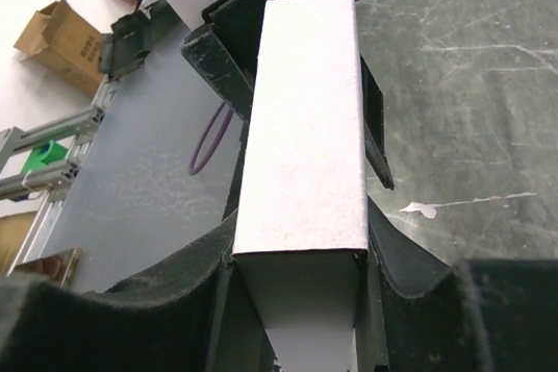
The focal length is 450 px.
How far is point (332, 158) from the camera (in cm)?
9.5
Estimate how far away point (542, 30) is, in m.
0.44
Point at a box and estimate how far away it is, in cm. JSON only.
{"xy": [60, 42], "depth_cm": 246.8}
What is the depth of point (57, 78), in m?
2.64
